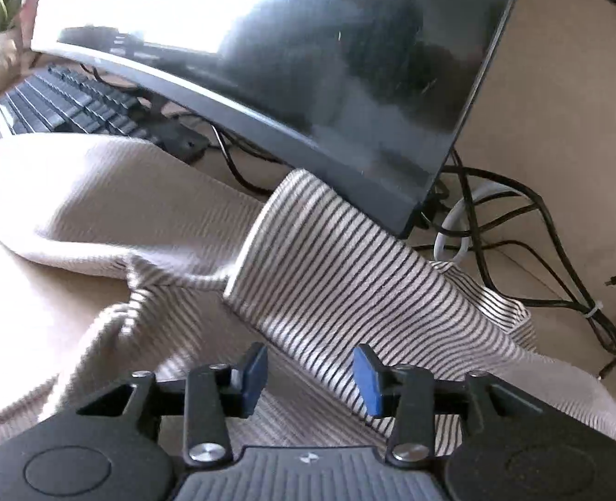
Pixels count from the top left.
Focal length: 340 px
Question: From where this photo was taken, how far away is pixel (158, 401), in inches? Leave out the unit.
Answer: 3.1

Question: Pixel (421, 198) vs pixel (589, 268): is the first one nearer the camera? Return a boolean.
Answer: true

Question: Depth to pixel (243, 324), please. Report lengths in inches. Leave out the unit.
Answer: 6.8

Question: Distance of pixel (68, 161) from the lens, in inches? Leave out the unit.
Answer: 8.0

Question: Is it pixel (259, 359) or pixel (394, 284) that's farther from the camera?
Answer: pixel (394, 284)

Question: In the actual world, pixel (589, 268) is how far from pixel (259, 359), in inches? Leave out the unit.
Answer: 12.3

